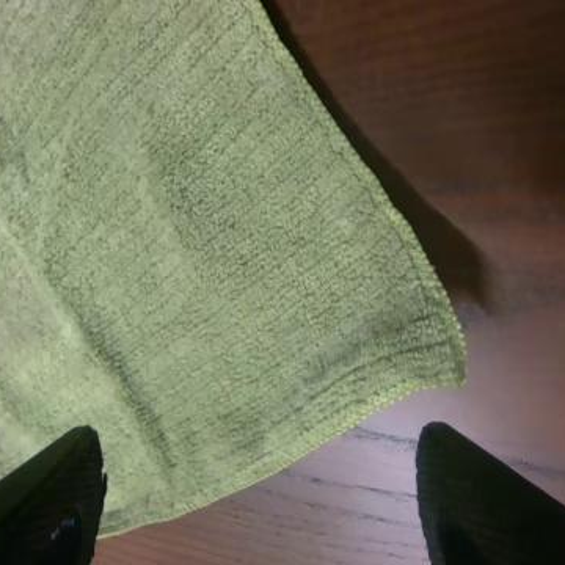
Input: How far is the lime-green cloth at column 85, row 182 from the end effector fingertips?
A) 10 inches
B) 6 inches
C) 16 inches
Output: B
